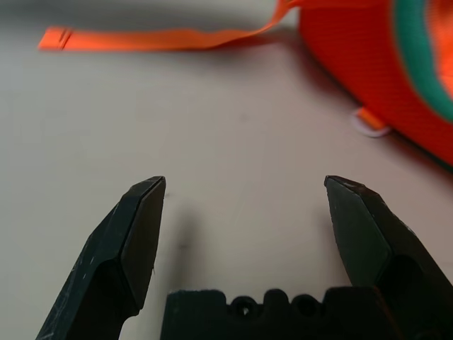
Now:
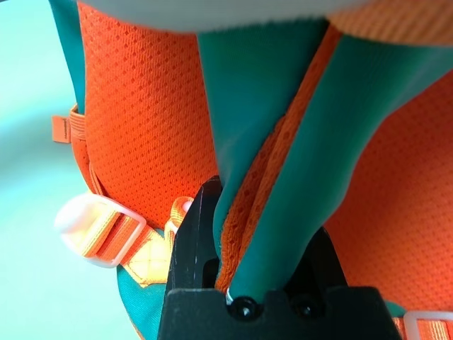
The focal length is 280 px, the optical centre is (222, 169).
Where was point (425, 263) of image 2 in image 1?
out of view
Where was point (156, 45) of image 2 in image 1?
out of view
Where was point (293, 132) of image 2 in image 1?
out of view
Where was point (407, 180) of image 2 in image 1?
out of view
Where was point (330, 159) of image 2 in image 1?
out of view
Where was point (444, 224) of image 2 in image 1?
out of view
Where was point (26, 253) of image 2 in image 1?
out of view
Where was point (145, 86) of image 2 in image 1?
out of view
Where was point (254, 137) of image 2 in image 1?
out of view
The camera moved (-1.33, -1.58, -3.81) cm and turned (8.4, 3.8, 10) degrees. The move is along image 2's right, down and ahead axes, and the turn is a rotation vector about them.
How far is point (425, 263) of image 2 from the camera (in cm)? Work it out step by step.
In image 1: out of view, so can't triangulate
Depth ≈ 10.6 cm
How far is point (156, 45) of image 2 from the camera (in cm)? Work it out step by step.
In image 1: out of view, so can't triangulate
Depth ≈ 10.4 cm
